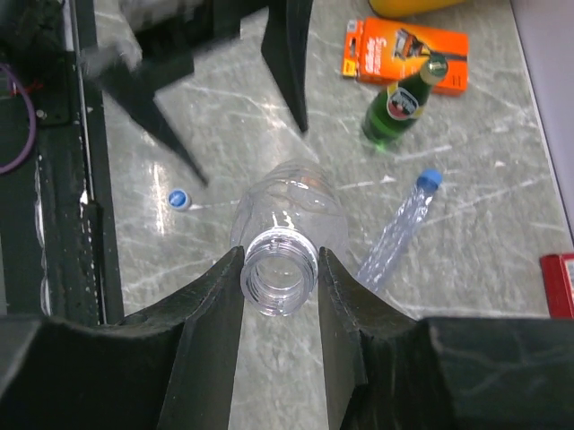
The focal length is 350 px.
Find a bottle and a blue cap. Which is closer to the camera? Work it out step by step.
Bottle: pixel (395, 109), depth ≈ 45.6 cm
Blue cap: pixel (429, 181), depth ≈ 53.5 cm
Comparison: 45.6 < 53.5
Answer: bottle
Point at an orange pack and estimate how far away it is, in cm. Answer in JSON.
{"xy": [386, 51], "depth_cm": 56.4}
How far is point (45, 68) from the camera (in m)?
0.51
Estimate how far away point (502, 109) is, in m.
0.60
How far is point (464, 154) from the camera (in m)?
0.58
